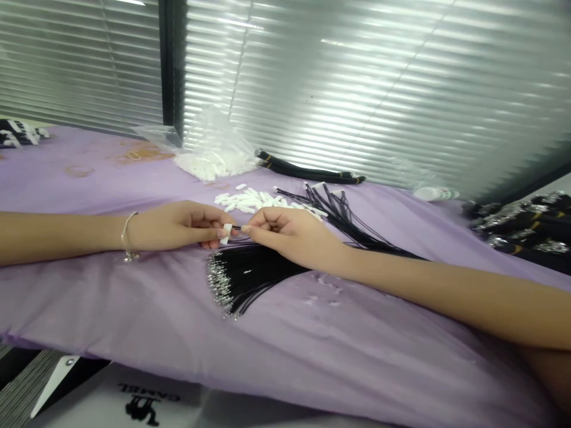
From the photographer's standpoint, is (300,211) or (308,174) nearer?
(300,211)

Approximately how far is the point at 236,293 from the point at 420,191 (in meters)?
0.645

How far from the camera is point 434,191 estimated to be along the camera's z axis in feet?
2.070

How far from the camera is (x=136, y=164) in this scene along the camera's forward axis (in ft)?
1.103

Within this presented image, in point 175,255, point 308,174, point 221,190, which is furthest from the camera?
point 308,174

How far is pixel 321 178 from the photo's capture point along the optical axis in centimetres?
58.0

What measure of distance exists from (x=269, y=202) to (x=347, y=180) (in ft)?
1.146

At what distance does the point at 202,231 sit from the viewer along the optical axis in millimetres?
172

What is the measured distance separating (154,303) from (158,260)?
54 mm

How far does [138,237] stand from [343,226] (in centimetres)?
30.1

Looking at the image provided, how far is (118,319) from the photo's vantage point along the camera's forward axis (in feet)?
0.362

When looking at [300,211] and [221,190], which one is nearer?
[300,211]

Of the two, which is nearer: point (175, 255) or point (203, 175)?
point (175, 255)

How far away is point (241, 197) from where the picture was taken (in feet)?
1.079

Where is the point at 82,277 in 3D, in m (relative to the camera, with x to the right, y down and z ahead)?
(-0.172, 0.074, 0.122)

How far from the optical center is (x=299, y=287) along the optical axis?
8.05 inches

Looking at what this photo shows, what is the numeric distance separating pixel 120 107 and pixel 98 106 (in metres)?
0.082

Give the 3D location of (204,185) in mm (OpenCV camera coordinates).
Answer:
(-155, -74, 340)

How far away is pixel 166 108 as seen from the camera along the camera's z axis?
1.483 feet

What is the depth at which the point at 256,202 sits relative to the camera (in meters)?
0.332

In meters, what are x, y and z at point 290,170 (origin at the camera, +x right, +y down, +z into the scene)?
(0.011, -0.162, 0.543)

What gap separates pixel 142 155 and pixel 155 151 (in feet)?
0.194

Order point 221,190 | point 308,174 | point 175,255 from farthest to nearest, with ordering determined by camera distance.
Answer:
point 308,174 → point 221,190 → point 175,255
